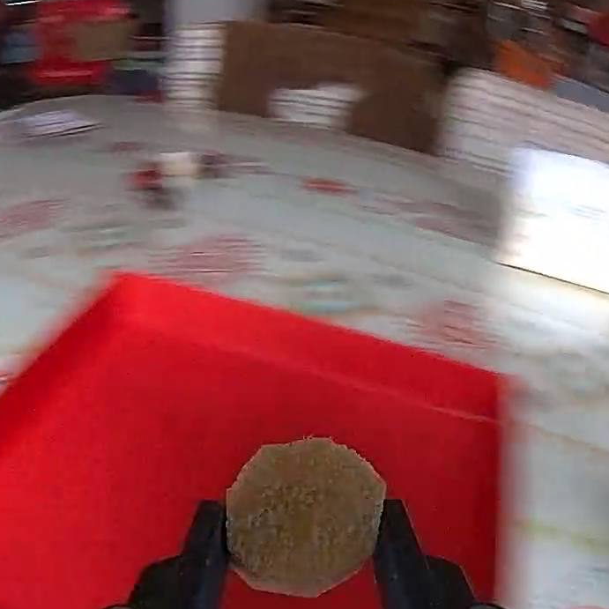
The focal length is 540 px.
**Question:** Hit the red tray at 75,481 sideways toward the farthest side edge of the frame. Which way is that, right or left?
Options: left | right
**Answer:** right

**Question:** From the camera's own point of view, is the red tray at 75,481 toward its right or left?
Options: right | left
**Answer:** left

